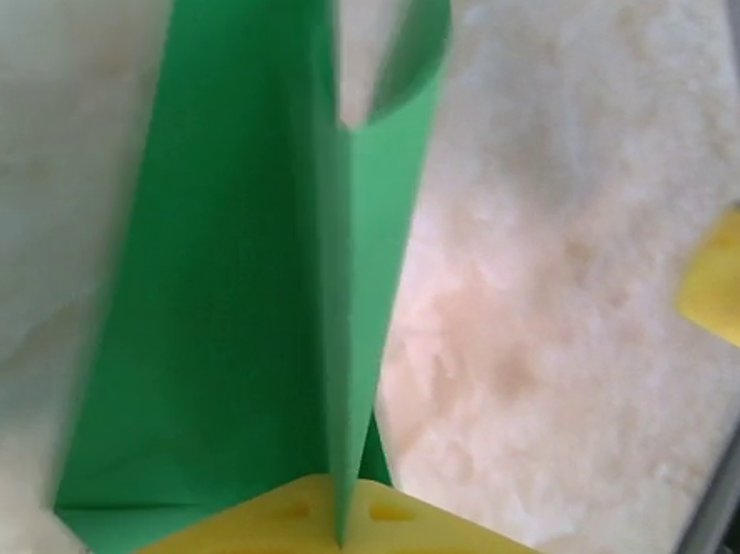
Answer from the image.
In three-dimensional space, how far apart are the point at [561, 268] and the point at [434, 370]? Roughly is fine.
Answer:
Approx. 9cm.
Report the depth value at the point at [611, 297]. Roughly is fine.
Answer:
Approx. 30cm.
How far away from the viewer does the point at [124, 30] sit? Roughly is fine.
Answer:
Approx. 14cm.
How far back from the lens is the point at [434, 370]? Roughly is fine.
Answer:
Approx. 21cm.
How far back from the lens is the point at [561, 268]? Roughly is fine.
Answer:
Approx. 27cm.
What's the camera's distance to the point at [223, 449]? Roughly is fine.
Answer:
Approx. 15cm.
How far from the camera would you say the point at [678, 546] is? Roughly is fine.
Answer:
Approx. 35cm.
I'd like to know the distance between the point at [223, 449] and the point at [124, 30]. Roughly is fine.
Answer:
Approx. 10cm.
